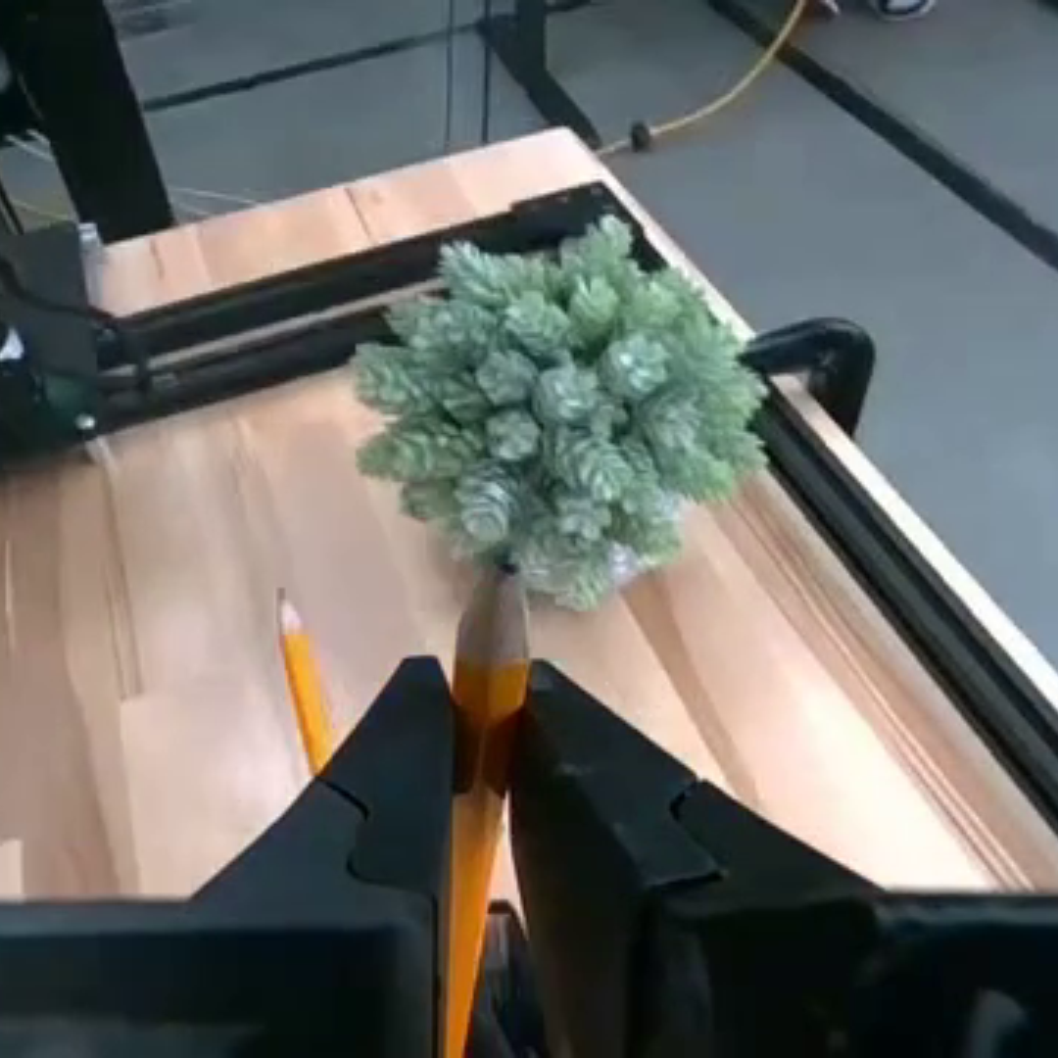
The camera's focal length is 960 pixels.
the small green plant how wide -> 12.1 cm
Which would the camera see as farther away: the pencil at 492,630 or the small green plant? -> the small green plant
